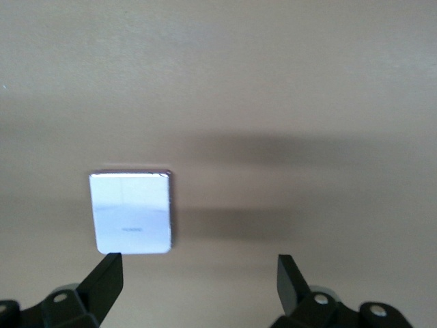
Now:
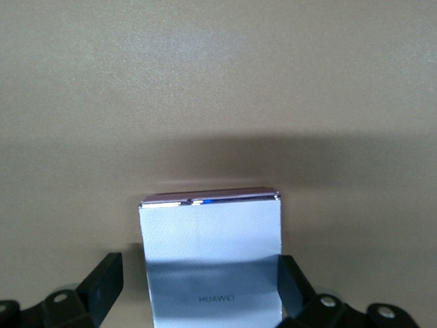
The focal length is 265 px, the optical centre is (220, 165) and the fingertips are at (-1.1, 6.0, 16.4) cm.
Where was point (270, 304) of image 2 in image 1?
[163, 235]
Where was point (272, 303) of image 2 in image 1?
[164, 235]
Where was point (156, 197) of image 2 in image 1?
[101, 171]
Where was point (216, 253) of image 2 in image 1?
[132, 203]
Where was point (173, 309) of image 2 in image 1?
[107, 234]
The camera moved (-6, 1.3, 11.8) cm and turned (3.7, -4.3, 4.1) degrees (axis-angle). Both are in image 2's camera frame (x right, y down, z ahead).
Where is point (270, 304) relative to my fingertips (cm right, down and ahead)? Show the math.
In image 1: (163, 235)
Lens distortion: small
Corrected for the turn = (163, 235) rotated by (-3.7, 4.3, -4.1) degrees = (188, 256)
Shift in x = 188 − 270 = -82 px
Pixels from centre = 188 − 220 = -32 px
Depth = (focal length × move right − pixels from centre × move ahead) ÷ shift = (265 × (-6) − (-32) × 11.8) ÷ (-82) = (-1590 − (-377.6)) ÷ (-82) = -1212.4 ÷ (-82) = 14.8 cm
Right of the camera = (x − centre x) × depth ÷ focal length = (270 − 220) × 14.8 ÷ 265 = 2.8 cm
Down from the camera = (y − centre y) × depth ÷ focal length = (304 − 165) × 14.8 ÷ 265 = 7.8 cm
From the fingertips = (right, down, depth) − fingertips = (2.8, 7.8, 14.8) − (-1.1, 6.0, 16.4) = (3.9, 1.8, -1.6) cm
Would closing now pinch that exact spot? maybe
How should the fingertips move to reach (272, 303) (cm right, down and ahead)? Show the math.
In image 1: (164, 235)
Lens distortion: small
Corrected for the turn = (164, 235) rotated by (-3.7, 4.3, -4.1) degrees = (189, 256)
Shift in x = 189 − 272 = -83 px
Pixels from centre = 189 − 220 = -31 px
Depth = (focal length × move right − pixels from centre × move ahead) ÷ shift = (265 × (-6) − (-31) × 11.8) ÷ (-83) = (-1590 − (-365.8)) ÷ (-83) = -1224.2 ÷ (-83) = 14.7 cm
Right of the camera = (x − centre x) × depth ÷ focal length = (272 − 220) × 14.7 ÷ 265 = 2.9 cm
Down from the camera = (y − centre y) × depth ÷ focal length = (303 − 165) × 14.7 ÷ 265 = 7.7 cm
From the fingertips = (right, down, depth) − fingertips = (2.9, 7.7, 14.7) − (-1.1, 6.0, 16.4) = (4.0, 1.7, -1.7) cm
Would closing now pinch that exact spot? maybe
